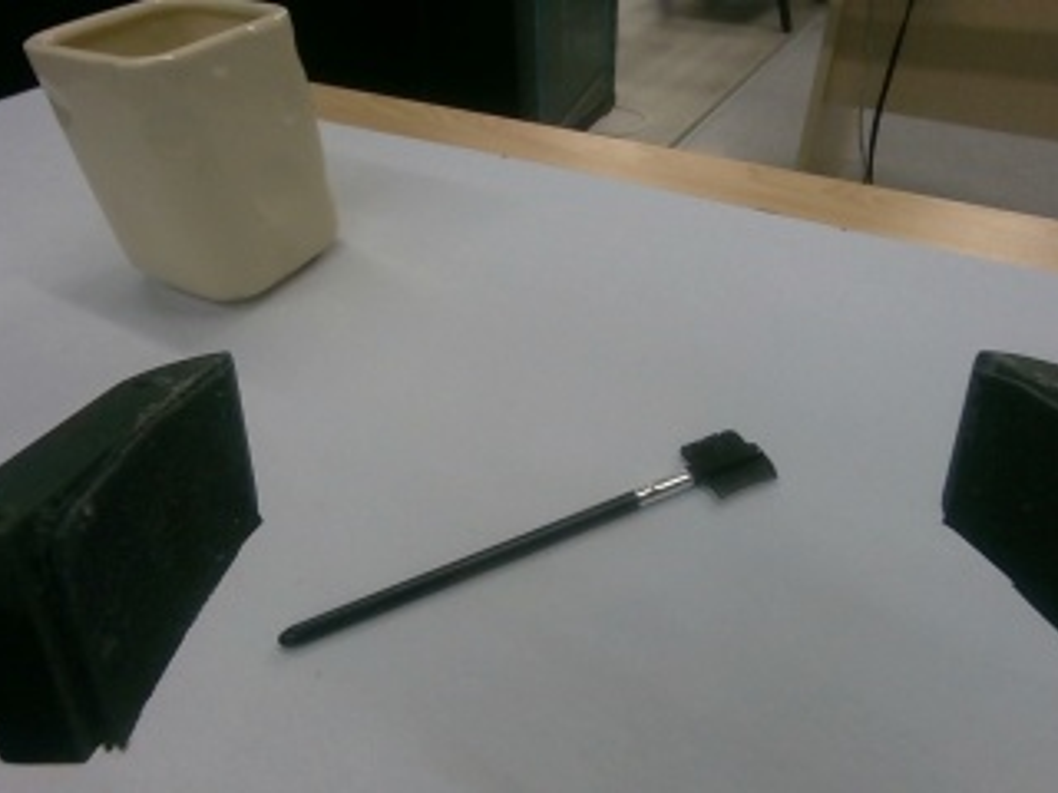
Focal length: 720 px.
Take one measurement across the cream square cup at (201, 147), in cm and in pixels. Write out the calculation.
Actual size ~ 10.0 cm
Opposite edges: (86, 180), (315, 115)
Size in the image = sqrt((315 - 86)**2 + (180 - 115)**2) = 238 px
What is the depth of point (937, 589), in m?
0.203
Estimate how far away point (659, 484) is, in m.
0.235
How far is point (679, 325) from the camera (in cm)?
30.3
